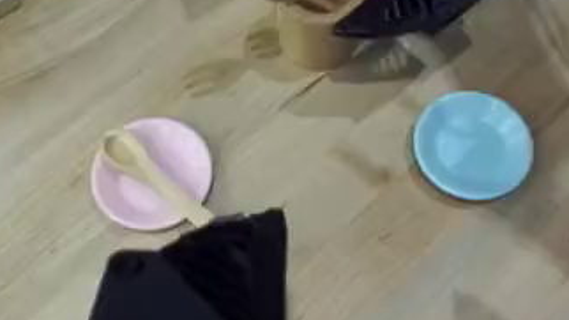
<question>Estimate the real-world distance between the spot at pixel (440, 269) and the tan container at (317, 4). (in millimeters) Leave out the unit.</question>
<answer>196</answer>
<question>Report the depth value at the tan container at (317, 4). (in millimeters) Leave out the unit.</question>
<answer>444</answer>
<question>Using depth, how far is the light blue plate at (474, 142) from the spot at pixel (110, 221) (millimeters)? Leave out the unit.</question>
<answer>249</answer>
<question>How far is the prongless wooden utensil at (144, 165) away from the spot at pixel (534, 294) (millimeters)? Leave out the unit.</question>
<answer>261</answer>
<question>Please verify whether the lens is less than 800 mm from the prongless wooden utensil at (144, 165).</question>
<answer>Yes.</answer>
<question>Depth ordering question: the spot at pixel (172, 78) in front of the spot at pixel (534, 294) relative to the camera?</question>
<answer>No.</answer>
